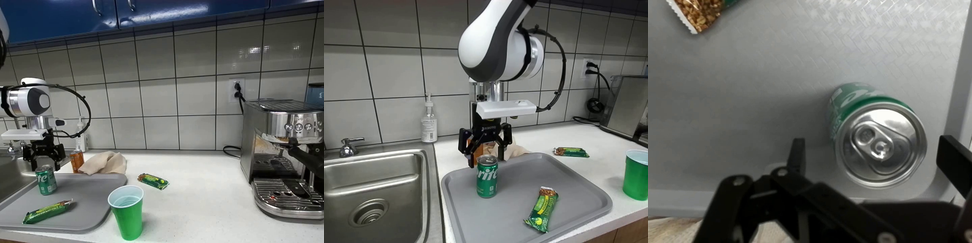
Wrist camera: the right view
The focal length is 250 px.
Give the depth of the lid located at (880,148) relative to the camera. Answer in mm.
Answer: 141 mm
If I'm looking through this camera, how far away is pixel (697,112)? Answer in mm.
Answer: 244 mm
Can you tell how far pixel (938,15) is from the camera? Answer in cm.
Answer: 21.8 cm
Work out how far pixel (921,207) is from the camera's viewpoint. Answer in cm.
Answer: 8.9 cm
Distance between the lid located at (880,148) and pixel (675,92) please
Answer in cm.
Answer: 19.8 cm
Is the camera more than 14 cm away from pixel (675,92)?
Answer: Yes
